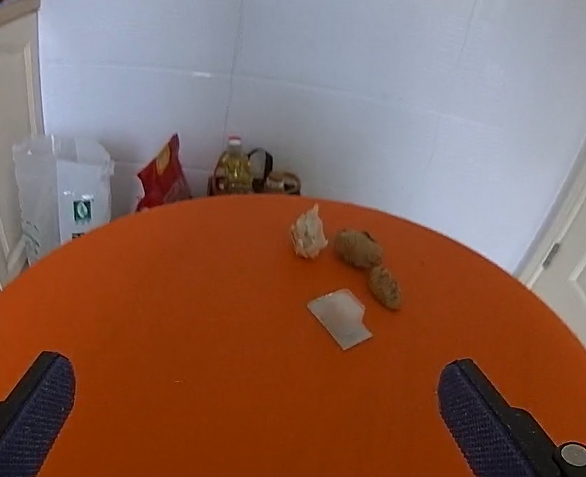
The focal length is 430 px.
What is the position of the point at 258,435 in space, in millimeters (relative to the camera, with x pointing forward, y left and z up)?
(322, 25, -157)

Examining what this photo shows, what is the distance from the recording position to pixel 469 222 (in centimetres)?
151.9

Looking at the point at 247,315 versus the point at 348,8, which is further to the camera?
the point at 348,8

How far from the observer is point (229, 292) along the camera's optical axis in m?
0.42

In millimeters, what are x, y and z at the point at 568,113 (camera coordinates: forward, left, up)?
(1192, -918, 392)

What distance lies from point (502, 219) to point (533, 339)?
122.2cm

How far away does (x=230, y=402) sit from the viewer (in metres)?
0.34

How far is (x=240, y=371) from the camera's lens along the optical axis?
363mm

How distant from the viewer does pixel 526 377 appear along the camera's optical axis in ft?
1.25

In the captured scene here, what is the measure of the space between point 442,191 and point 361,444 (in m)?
1.24

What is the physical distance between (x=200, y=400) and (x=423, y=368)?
0.664 feet

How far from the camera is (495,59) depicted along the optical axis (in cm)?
109.9

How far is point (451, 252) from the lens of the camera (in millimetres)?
499

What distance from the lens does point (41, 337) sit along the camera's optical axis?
0.35m

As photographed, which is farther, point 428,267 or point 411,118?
point 411,118

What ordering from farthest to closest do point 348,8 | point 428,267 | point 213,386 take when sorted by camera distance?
point 348,8 > point 428,267 > point 213,386

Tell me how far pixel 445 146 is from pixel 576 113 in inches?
19.35

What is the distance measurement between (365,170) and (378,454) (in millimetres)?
1151

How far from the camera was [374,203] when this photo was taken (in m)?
1.48

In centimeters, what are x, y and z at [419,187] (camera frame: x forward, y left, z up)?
(142.7, -42.9, 16.8)

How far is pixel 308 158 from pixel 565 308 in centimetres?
112.6

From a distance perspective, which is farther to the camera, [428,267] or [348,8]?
[348,8]

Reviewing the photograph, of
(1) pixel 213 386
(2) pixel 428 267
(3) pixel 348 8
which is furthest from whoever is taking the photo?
(3) pixel 348 8
